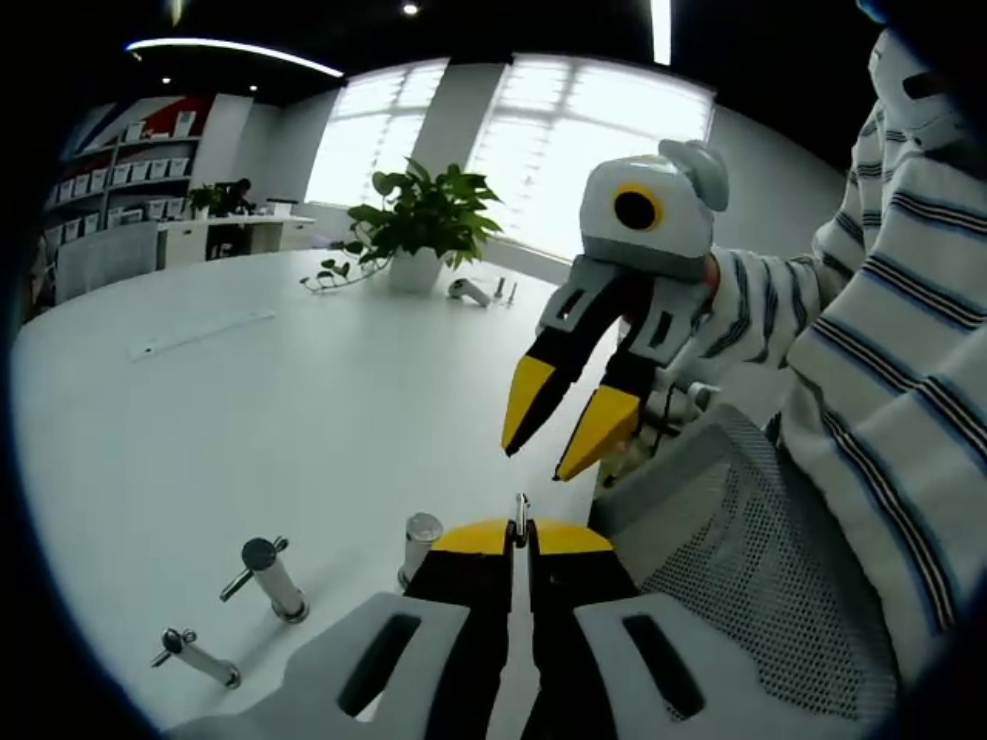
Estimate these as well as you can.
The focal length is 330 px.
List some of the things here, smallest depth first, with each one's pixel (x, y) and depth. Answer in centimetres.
silver metal cylinder: [423, 529], 15.4 cm
green potted plant: [423, 222], 71.3 cm

